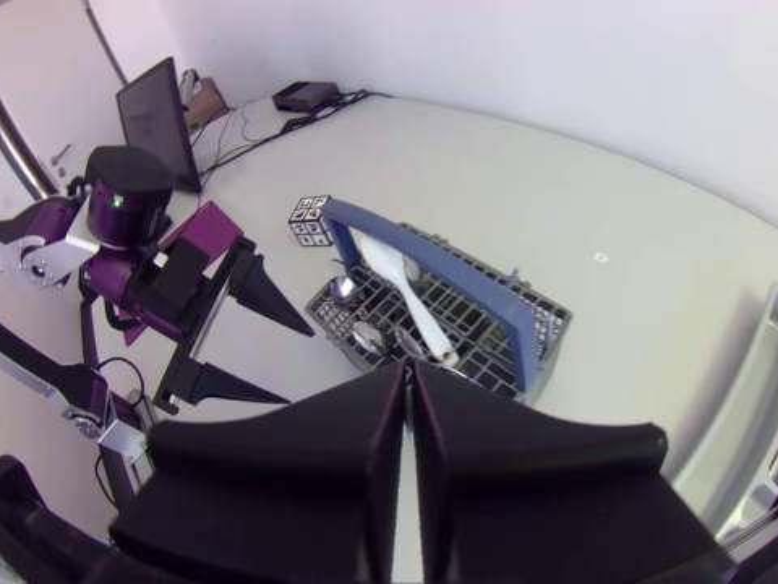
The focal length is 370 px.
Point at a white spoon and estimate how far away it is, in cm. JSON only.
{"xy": [383, 258], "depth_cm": 27.8}
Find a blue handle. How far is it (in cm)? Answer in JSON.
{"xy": [347, 216], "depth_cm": 28.9}
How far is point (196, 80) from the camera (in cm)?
110.3
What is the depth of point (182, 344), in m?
0.23
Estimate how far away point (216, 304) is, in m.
0.27
